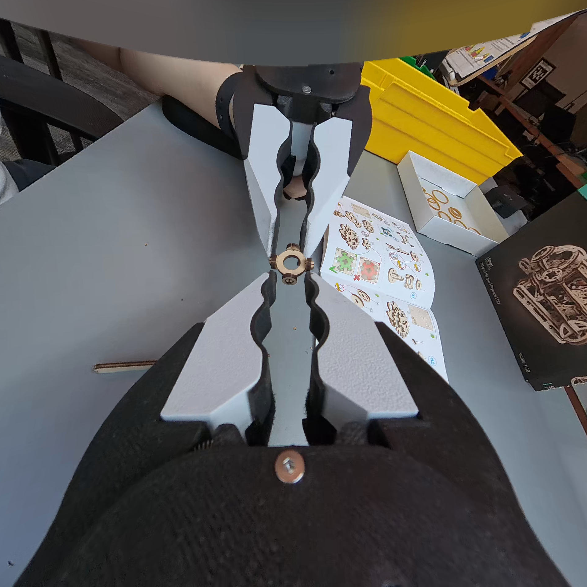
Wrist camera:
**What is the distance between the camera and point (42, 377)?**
approximately 13.5 cm

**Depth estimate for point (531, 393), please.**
approximately 27.4 cm

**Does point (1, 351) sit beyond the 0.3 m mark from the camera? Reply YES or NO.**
NO

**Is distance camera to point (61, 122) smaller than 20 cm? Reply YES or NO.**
NO

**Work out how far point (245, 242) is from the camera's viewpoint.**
approximately 23.9 cm

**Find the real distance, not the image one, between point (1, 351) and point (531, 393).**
approximately 45.1 cm

